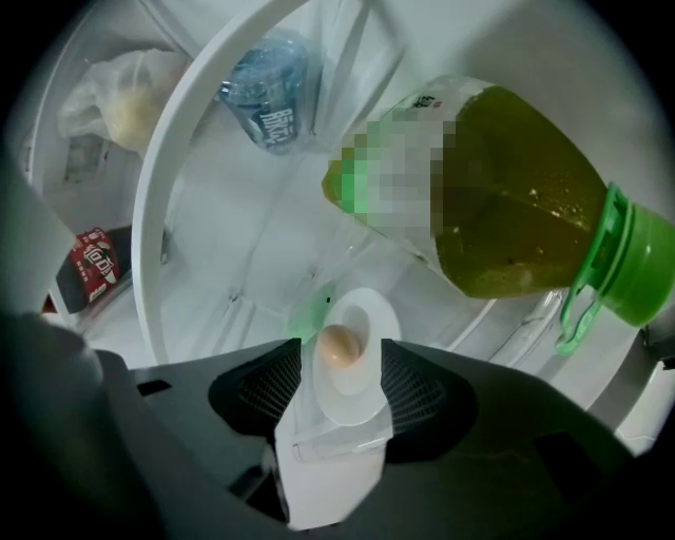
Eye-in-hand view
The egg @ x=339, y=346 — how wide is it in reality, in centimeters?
5.1 cm
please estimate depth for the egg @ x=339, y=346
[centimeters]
16.0 cm
